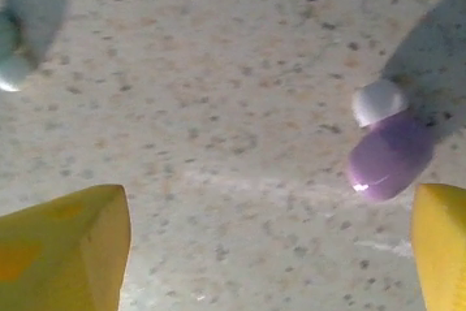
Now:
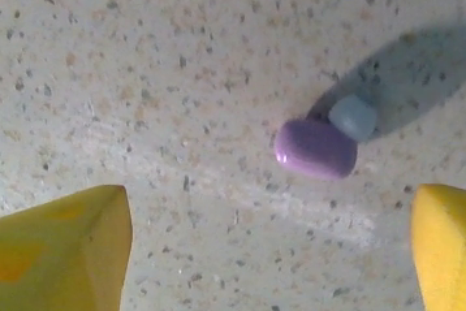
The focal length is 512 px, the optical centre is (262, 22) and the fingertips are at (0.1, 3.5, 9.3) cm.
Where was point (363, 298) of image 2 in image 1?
out of view
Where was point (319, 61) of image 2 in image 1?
[316, 117]
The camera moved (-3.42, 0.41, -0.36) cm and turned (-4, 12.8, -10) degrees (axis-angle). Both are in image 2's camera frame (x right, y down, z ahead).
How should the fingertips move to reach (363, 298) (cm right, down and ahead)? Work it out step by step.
Same point in image 1: out of view, so can't triangulate
Estimated depth ≈ 14.6 cm
Right of the camera = (x - centre x) · depth / focal length = (363 - 262) · 14.6 / 512 = 2.9 cm
Down from the camera = (y - centre y) · depth / focal length = (298 - 22) · 14.6 / 512 = 7.9 cm
From the fingertips = (right, down, depth) - fingertips = (2.9, 7.9, 14.6) - (0.1, 3.5, 9.3) = (2.8, 4.4, 5.3) cm
Between the fingers? no
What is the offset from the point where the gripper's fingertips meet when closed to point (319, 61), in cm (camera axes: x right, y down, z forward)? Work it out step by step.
Same point in image 1: (316, 117)
Lens distortion: small
Corrected for the turn = (316, 117) rotated by (4, -12.8, 10) degrees = (188, 79)
Disparity in x = 188 - 319 = -131 px
Pixels from centre = 188 - 262 = -74 px
Depth = (focal length · move right - pixels from centre · move ahead) / disparity = (512 · (-3.42) - (-74) · (-0.36)) / (-131) = (-1751.04 - 26.64) / (-131) = -1777.68 / (-131) = 13.6 cm
Right of the camera = (x - centre x) · depth / focal length = (319 - 262) · 13.6 / 512 = 1.5 cm
Down from the camera = (y - centre y) · depth / focal length = (61 - 22) · 13.6 / 512 = 1.0 cm
From the fingertips = (right, down, depth) - fingertips = (1.5, 1.0, 13.6) - (0.1, 3.5, 9.3) = (1.4, -2.5, 4.3) cm
Between the fingers? no
